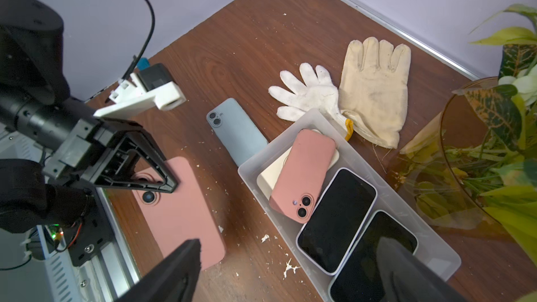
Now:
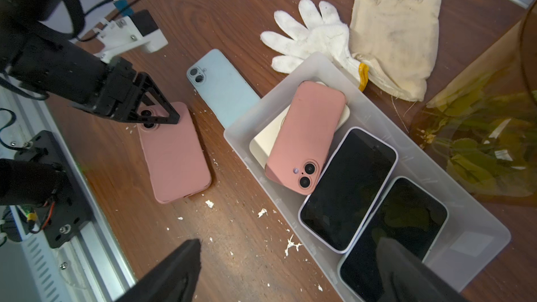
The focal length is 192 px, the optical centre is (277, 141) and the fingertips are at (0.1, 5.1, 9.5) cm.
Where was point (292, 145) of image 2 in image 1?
[292, 181]
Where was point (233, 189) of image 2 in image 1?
[240, 216]
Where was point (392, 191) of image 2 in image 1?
[373, 222]
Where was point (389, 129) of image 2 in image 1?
[369, 170]
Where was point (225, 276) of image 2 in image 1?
[231, 295]
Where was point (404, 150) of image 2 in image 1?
[382, 188]
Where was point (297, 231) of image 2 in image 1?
[295, 254]
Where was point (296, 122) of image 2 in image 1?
[296, 161]
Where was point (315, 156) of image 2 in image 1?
[311, 190]
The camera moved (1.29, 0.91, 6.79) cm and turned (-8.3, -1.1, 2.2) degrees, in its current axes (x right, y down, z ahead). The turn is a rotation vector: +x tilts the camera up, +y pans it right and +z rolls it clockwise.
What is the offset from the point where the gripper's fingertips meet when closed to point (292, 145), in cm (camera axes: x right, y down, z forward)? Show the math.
In image 1: (292, 181)
Lens distortion: small
Without the rotation = (292, 181) rotated by (8.3, 1.1, -2.2) degrees = (296, 152)
Disparity in y = 152 - 145 = 7 px, too small to triangulate
Estimated depth ≈ 28.2 cm
Right of the camera = (x - centre x) × depth / focal length = (292 - 277) × 28.2 / 192 = 2.2 cm
Down from the camera = (y - centre y) × depth / focal length = (145 - 141) × 28.2 / 192 = 0.6 cm
From the fingertips = (right, down, depth) - fingertips = (2.2, 0.6, 28.2) - (0.1, 5.1, 9.5) = (2.1, -4.5, 18.7) cm
Is that point where the fingertips would close? no
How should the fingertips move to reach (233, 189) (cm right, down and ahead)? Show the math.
In image 1: (240, 216)
Lens distortion: small
Without the rotation = (240, 216) rotated by (8.3, 1.1, -2.2) degrees = (248, 186)
Disparity in x = 248 - 233 = 15 px
Pixels from centre = 248 - 277 = -29 px
Depth = (focal length × move right - pixels from centre × move ahead) / disparity = (192 × 1.29 - (-29) × 6.79) / 15 = (247.68 - (-196.91)) / 15 = 444.59 / 15 = 29.6 cm
Right of the camera ≈ -6.8 cm
Down from the camera ≈ 6.9 cm
From the fingertips = (right, down, depth) - fingertips = (-6.8, 6.9, 29.6) - (0.1, 5.1, 9.5) = (-6.9, 1.8, 20.1) cm
Is that point where the fingertips would close? no
